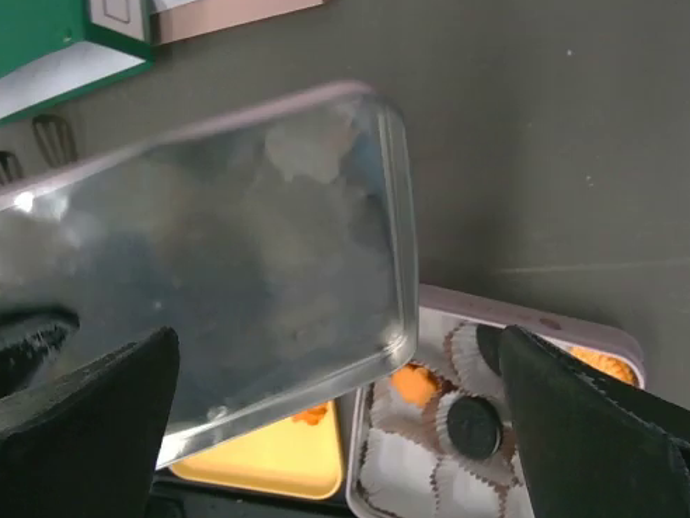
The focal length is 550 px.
Do you think pixel <124, 236> or pixel <247, 306> is closer to the camera? Answer: Pixel <124, 236> is nearer.
Given 10 centimeters, is pixel <132, 323> nearer the camera than that? (Y/N) Answer: N
Is pixel <125, 319> or is pixel <661, 202> the farther one from the camera? Answer: Pixel <661, 202>.
If you stretched a string from pixel <487, 93> straight to pixel <456, 514>, how long would it be in centimetres? Answer: Roughly 31.6 centimeters in a straight line.
Distance, pixel <132, 323> to pixel <661, 202> in centimetres? Answer: approx 32.4 centimeters
From this vantage point, how far off is pixel <456, 514> in centimetres? Answer: I'd estimate 41.9 centimeters.
20 centimeters — is pixel <487, 93> closer than that to the camera? (Y/N) Answer: N
